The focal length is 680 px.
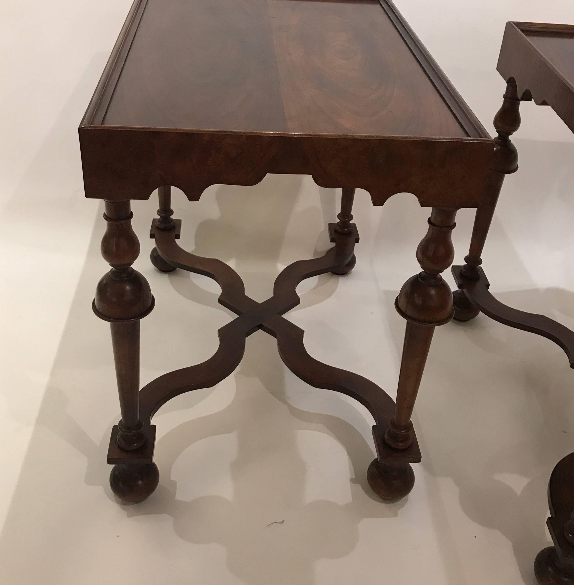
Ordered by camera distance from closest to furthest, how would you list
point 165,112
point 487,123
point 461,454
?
1. point 165,112
2. point 461,454
3. point 487,123

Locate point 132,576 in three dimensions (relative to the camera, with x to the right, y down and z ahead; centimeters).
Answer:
(-21, 38, 91)

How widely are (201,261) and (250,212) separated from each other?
0.97 feet

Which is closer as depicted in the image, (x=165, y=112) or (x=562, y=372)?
(x=165, y=112)

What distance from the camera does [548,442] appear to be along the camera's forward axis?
3.87ft

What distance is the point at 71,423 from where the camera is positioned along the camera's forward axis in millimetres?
1140

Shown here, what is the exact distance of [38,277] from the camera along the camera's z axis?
149 cm

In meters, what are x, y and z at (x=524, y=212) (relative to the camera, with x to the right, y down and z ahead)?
(0.60, -0.20, 1.72)

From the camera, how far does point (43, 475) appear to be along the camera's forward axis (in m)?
1.04

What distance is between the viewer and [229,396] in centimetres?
123

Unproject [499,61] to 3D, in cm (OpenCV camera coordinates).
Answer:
(37, -40, 118)

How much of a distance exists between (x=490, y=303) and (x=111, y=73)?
83cm

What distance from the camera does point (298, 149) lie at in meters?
0.74

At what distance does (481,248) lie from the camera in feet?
4.48

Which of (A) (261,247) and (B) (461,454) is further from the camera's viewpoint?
(A) (261,247)

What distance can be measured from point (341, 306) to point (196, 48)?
68 centimetres

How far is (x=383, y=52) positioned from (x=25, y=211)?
3.23 ft

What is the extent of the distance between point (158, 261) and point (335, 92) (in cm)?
78

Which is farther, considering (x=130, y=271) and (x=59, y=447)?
(x=59, y=447)

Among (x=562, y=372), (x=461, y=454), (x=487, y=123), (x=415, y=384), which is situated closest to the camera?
(x=415, y=384)

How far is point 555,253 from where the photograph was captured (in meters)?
1.69

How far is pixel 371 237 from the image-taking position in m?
1.69

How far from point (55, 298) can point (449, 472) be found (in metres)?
0.86
